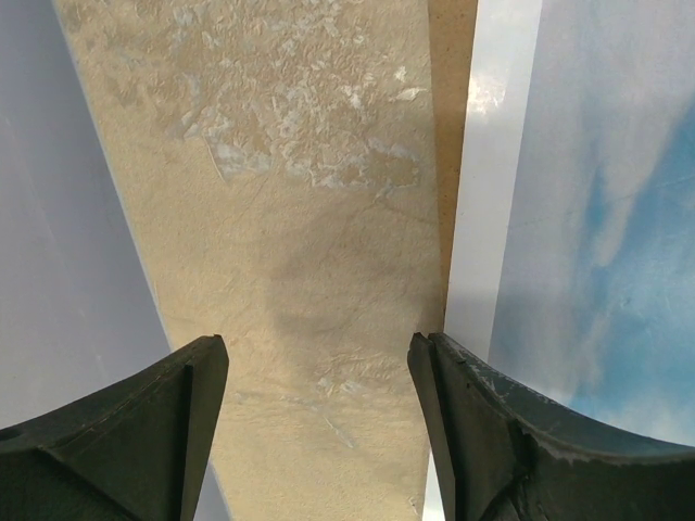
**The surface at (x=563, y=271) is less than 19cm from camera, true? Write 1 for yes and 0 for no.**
1

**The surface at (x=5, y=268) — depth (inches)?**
7.5in

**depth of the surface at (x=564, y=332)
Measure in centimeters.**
13.4cm

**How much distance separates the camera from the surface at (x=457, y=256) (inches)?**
5.4in

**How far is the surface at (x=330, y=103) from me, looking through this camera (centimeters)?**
13.7cm

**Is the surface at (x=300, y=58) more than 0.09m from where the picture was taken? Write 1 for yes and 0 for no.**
1

